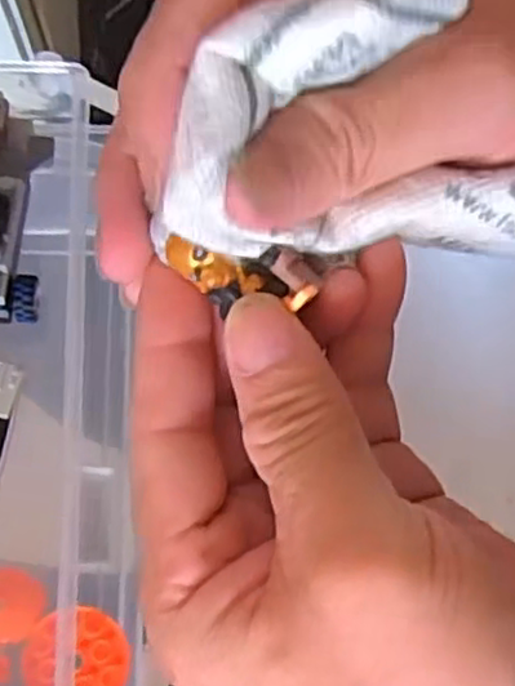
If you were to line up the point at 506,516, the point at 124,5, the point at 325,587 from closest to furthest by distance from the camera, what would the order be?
the point at 325,587 < the point at 506,516 < the point at 124,5

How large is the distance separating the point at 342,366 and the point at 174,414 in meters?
0.049

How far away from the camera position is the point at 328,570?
16.8cm

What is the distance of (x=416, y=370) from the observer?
0.393 m

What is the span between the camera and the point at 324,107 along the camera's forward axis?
19.5cm

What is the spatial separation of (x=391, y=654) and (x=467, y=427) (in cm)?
23.0

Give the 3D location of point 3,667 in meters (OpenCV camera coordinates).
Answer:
(-0.076, 0.097, 0.250)

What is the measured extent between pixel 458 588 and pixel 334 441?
1.58 inches

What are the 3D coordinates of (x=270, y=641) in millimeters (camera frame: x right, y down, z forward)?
(3, 65, 182)

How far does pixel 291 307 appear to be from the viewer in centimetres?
20.3

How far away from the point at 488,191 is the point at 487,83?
0.084 ft

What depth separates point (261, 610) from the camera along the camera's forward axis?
0.611 ft

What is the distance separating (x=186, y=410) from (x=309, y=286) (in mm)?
43

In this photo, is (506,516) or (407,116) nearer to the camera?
(407,116)

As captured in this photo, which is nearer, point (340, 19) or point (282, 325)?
point (340, 19)

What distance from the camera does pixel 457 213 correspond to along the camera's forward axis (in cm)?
21.0

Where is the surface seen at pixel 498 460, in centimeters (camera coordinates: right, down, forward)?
(10.6, 5.2, 37.5)

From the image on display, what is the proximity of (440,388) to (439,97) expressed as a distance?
214 millimetres

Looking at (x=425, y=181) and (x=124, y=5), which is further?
(x=124, y=5)

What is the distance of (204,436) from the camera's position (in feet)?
0.694

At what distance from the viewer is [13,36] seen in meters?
0.650

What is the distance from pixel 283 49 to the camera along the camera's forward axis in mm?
178

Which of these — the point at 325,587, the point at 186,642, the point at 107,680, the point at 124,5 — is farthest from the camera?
the point at 124,5
